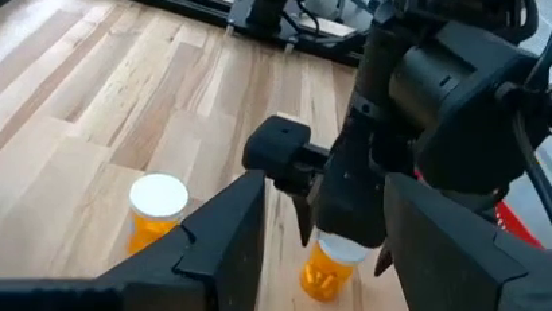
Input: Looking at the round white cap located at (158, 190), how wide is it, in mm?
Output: about 44 millimetres
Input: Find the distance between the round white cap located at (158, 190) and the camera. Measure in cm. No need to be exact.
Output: about 35 centimetres
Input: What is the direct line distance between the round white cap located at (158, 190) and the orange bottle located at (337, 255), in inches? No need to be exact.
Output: about 6 inches
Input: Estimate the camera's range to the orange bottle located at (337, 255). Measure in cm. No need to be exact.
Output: about 36 centimetres
